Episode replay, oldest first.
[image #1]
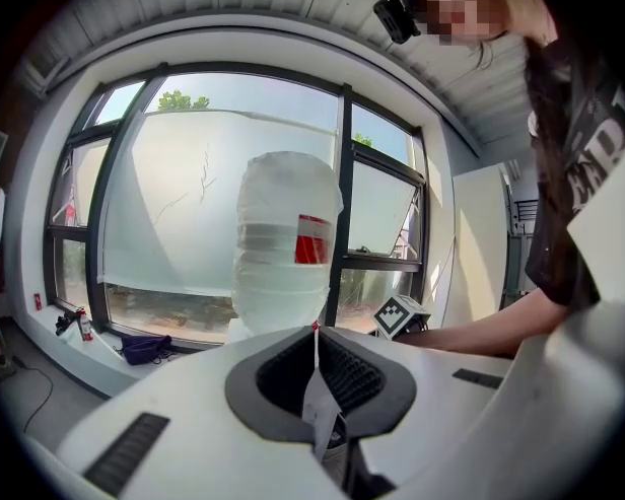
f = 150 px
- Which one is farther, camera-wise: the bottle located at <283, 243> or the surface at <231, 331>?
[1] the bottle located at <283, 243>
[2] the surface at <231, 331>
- 2
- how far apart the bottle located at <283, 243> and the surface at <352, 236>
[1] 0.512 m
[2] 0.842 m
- 2
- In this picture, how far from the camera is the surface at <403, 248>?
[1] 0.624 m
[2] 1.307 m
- 2
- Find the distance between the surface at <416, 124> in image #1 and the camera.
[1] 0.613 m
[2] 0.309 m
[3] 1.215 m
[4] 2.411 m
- 3
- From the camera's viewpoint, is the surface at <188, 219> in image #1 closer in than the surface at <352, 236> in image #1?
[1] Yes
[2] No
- 1
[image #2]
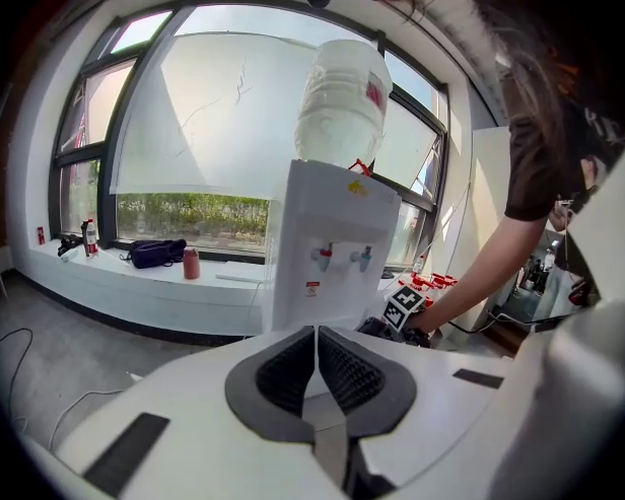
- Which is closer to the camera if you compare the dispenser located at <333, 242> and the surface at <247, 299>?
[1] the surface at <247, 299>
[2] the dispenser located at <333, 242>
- 2
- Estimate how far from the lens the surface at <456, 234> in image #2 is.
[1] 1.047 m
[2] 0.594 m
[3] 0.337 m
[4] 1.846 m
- 1
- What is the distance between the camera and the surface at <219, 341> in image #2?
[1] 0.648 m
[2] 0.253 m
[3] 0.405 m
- 1
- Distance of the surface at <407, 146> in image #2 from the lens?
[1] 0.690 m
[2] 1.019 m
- 2
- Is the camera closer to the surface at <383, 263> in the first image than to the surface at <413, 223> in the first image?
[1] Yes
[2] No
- 1
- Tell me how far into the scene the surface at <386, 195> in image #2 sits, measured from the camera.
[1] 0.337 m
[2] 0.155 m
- 1
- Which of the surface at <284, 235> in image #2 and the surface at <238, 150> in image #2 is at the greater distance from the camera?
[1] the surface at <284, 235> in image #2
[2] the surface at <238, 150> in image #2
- 2
